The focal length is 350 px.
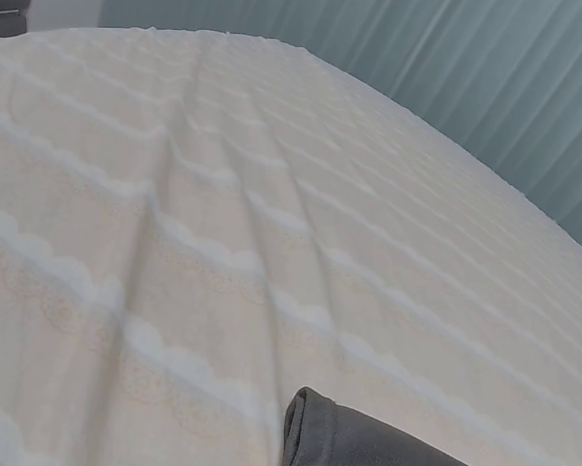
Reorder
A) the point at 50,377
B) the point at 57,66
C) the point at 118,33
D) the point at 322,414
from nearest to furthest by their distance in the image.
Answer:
the point at 50,377 → the point at 322,414 → the point at 57,66 → the point at 118,33

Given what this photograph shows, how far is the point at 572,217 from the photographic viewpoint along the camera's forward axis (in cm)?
138.5

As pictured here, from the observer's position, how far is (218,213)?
0.245 metres

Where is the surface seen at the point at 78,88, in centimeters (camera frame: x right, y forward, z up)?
(-21.1, 32.7, 15.5)

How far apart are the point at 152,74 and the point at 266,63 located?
14.41 inches

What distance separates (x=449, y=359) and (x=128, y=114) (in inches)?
13.74

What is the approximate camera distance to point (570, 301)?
0.495m

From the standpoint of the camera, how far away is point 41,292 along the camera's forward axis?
0.474 ft

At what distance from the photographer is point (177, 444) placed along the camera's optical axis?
119 mm

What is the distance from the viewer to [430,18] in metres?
1.298

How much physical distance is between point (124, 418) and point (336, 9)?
5.477ft

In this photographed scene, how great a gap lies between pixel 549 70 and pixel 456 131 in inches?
18.45

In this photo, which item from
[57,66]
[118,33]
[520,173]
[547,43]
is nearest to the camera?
[57,66]

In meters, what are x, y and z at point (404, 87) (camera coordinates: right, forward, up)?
(0.469, 1.456, 0.634)

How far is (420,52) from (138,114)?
1391 mm

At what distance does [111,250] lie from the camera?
0.179 meters

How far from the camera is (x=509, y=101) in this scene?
1.311m

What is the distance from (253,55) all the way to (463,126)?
3.464 ft

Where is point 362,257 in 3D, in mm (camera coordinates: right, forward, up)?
(58, 285, -19)

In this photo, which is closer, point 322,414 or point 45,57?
point 322,414

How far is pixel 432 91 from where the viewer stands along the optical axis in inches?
55.87

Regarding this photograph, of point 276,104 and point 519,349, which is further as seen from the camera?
point 276,104
